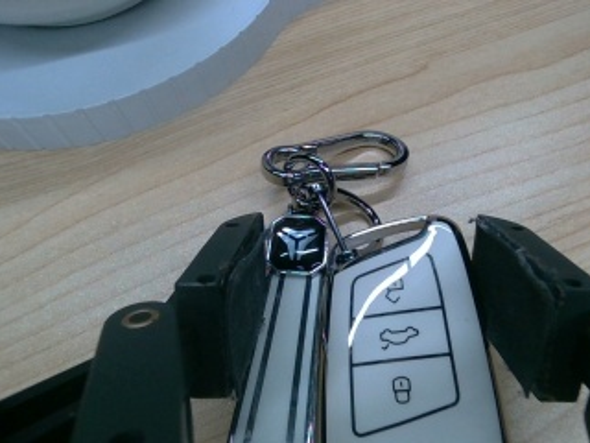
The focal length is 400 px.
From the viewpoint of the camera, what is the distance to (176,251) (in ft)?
0.397

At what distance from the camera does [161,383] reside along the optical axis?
0.055 m

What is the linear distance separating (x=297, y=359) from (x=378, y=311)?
20 millimetres

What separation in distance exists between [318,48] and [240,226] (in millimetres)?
97

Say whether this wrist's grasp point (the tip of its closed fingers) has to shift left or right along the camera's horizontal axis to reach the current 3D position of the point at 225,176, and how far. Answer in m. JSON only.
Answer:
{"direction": "left", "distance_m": 0.042}

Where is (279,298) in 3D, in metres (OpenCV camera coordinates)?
(-0.003, 0.017, 0.092)

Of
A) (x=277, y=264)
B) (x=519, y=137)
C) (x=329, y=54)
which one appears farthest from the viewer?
(x=329, y=54)

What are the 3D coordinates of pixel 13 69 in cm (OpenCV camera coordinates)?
(-9.6, -5.2, 14.4)

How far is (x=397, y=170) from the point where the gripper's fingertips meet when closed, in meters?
0.031

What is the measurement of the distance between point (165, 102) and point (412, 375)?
11.6 centimetres

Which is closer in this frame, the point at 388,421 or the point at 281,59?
the point at 388,421

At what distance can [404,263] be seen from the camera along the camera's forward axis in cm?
9.1

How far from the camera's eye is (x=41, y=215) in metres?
0.131

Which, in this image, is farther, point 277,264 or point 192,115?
point 192,115

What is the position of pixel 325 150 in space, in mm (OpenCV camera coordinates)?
(10, -24, 133)

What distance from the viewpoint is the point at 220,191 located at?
130 millimetres

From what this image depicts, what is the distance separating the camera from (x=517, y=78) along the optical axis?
14.0 centimetres

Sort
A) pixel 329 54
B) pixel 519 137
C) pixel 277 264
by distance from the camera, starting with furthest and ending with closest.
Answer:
pixel 329 54 > pixel 519 137 > pixel 277 264

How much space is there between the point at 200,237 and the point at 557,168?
0.378ft

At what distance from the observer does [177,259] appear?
120mm

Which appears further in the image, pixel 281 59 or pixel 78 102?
pixel 281 59

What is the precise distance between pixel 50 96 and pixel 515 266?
0.478ft

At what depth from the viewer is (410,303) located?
8.5cm

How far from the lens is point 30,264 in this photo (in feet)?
0.405

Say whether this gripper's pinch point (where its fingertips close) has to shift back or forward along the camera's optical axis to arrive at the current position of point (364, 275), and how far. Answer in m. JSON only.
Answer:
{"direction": "back", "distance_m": 0.020}

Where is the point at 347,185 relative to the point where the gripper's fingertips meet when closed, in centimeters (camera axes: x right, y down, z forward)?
(-0.5, -1.7, 0.6)
